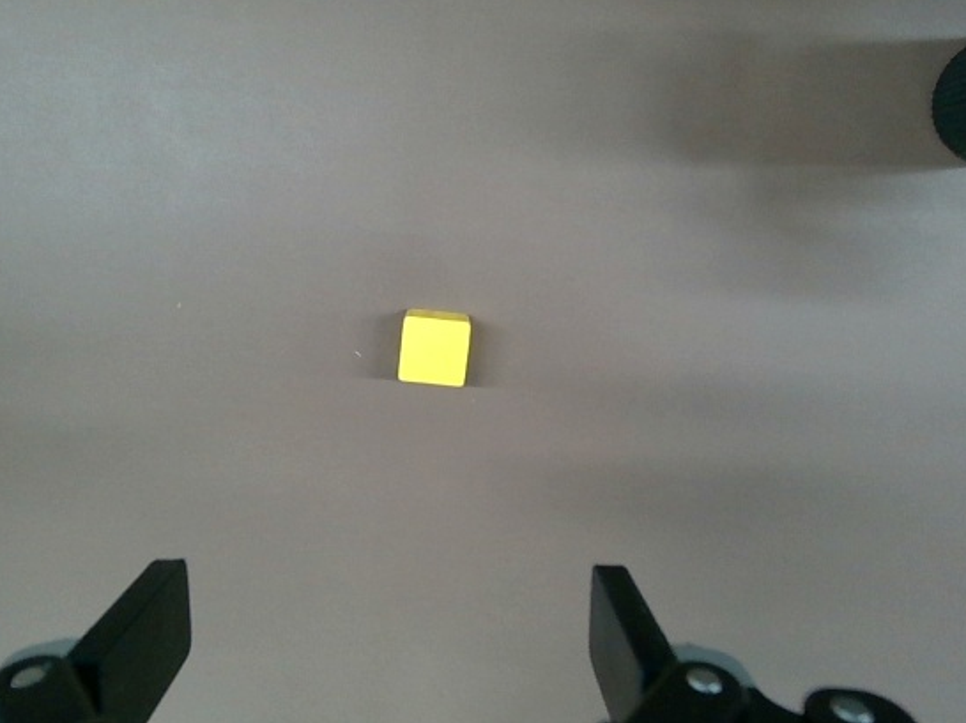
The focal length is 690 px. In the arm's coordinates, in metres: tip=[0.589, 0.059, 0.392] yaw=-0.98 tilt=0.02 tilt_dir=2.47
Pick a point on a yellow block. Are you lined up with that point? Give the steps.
Yellow block: pixel (434, 338)
Spot straight below the gripper: (432, 357)
Error right in the picture ≈ 0.001 m
Error up in the picture ≈ 0.015 m
Picture right, in the arm's axes = (cos(yaw), sin(yaw)) = (cos(-0.98), sin(-0.98)) = (0.557, -0.830)
Picture up, in the arm's axes = (-sin(yaw), cos(yaw)) = (0.830, 0.557)
Move = error right * picture right + error up * picture up = 0.001 * (0.557, -0.830) + 0.015 * (0.830, 0.557) = (0.013, 0.008) m
New position = tip + move = (0.589, 0.059) + (0.013, 0.008) = (0.602, 0.067) m
Distance to move = sqrt(0.013^2 + 0.008^2) = 0.015 m
Lined up (within 0.02 m)? 0.015 < 0.02, so yes
